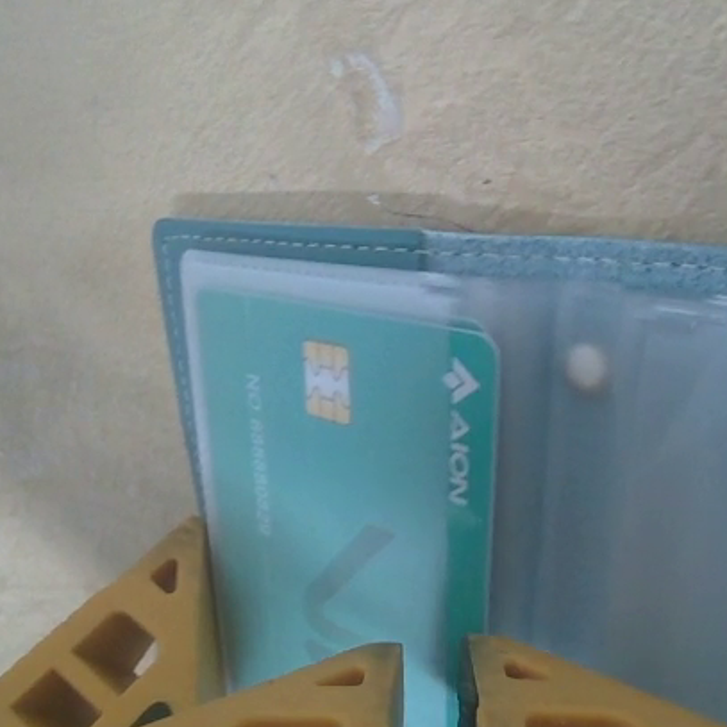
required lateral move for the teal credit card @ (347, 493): left
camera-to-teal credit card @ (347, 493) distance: 102 millimeters
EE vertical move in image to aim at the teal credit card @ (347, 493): up
